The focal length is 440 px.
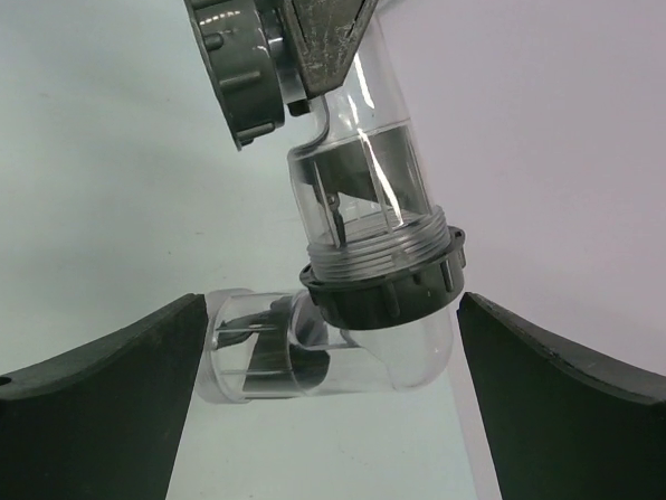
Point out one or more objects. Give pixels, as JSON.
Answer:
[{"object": "clear elbow", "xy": [307, 365]}]

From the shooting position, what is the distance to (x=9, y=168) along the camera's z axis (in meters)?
0.339

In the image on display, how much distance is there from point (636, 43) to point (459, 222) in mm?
354

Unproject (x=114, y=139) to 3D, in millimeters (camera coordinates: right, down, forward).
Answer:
(-207, -105, 412)

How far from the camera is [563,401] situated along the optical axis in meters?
0.081

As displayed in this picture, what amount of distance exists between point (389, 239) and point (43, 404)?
0.357 feet

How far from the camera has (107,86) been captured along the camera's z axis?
1.386 ft

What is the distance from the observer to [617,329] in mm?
605

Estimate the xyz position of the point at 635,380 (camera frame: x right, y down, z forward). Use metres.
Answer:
(0.052, 0.023, 0.075)

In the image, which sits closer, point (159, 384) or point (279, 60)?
point (159, 384)

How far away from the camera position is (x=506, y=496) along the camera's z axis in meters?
0.109

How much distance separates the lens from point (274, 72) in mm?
142

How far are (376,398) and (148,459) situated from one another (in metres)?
0.512

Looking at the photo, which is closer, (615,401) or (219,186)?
(615,401)

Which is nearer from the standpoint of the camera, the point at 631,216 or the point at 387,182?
the point at 387,182

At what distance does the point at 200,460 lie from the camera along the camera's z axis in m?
0.382

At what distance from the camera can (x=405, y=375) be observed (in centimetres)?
17.9

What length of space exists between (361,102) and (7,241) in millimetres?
309
